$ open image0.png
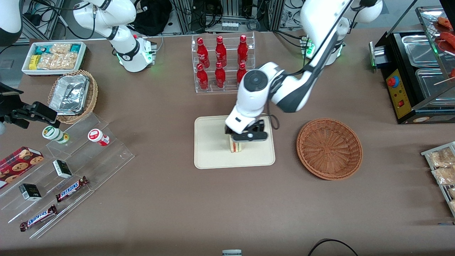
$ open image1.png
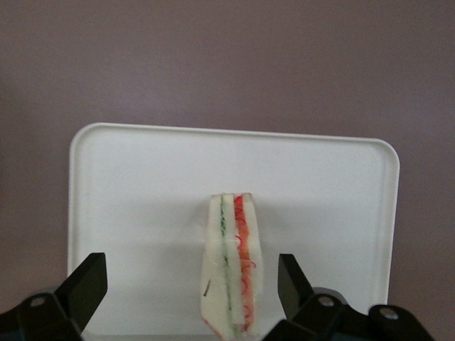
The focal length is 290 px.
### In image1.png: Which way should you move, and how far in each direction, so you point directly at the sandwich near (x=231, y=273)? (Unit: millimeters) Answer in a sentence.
You'd go 26 millimetres right and 51 millimetres down.

